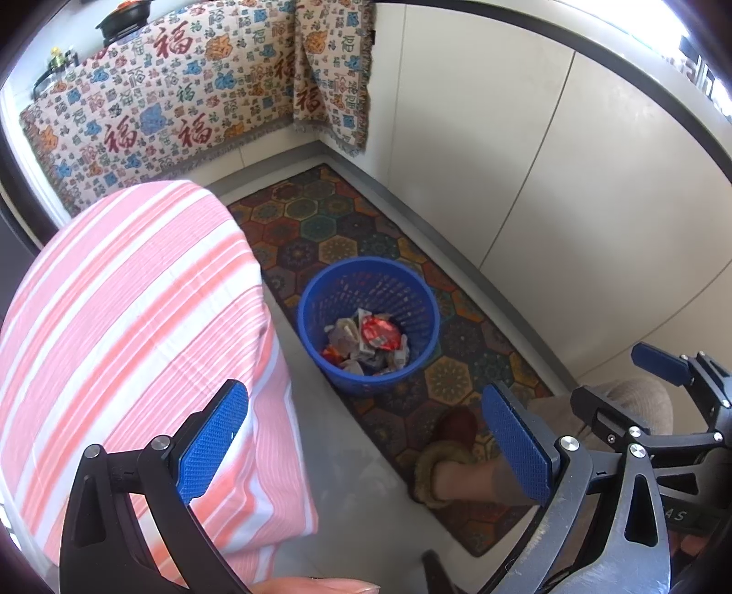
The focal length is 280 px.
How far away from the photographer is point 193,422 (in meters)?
0.077

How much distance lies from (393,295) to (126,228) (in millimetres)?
523

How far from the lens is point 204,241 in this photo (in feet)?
1.009

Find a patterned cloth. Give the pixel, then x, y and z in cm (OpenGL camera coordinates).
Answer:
(182, 100), at (-57.9, 64.8, -59.1)

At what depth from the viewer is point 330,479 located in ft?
1.865

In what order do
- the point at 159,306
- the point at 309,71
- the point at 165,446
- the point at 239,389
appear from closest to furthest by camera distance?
the point at 165,446
the point at 239,389
the point at 159,306
the point at 309,71

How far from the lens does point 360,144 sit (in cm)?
83.2

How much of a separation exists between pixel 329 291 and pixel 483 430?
518 mm

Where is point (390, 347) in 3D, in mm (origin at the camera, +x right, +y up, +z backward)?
(61, -102, -615)

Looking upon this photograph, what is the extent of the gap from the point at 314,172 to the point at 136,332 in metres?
1.064

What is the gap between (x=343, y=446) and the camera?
60.9 centimetres

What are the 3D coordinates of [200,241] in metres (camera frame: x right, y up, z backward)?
(-0.204, 0.075, -0.307)

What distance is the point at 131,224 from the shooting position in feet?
1.080

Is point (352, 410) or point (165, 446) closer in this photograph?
point (165, 446)

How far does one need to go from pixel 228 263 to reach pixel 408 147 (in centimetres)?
61.1

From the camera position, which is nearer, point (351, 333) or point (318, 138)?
point (351, 333)

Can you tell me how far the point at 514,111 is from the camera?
0.381 metres

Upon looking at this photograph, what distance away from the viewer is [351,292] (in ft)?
1.991

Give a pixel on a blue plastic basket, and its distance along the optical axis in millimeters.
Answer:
(368,292), 605 millimeters

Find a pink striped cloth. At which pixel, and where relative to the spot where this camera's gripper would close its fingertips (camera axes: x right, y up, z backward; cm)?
(128, 320), offset (-27.6, 1.3, -11.7)
